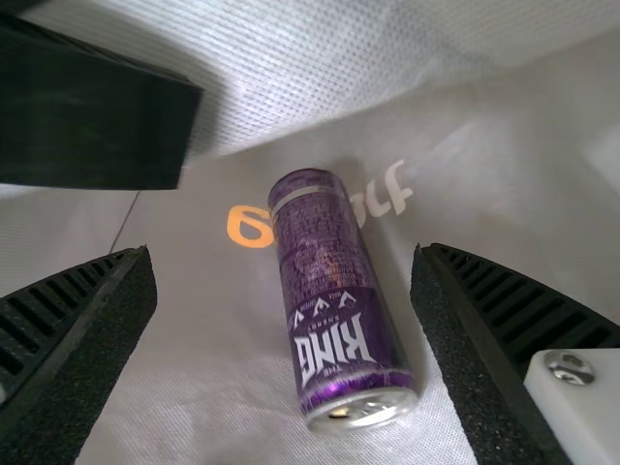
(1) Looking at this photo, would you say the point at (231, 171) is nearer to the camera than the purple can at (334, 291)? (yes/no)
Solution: No.
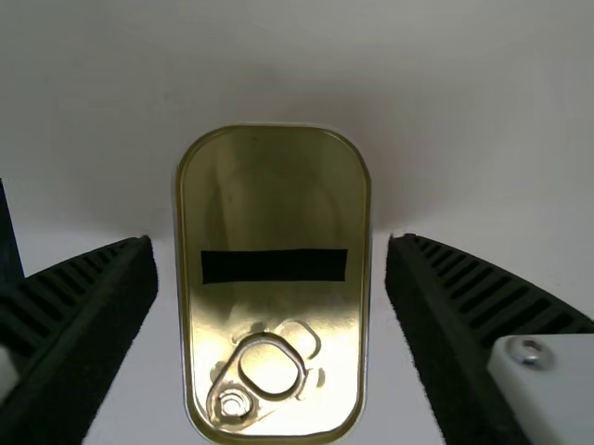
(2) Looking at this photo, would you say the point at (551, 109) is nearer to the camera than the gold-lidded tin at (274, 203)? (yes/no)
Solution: No.
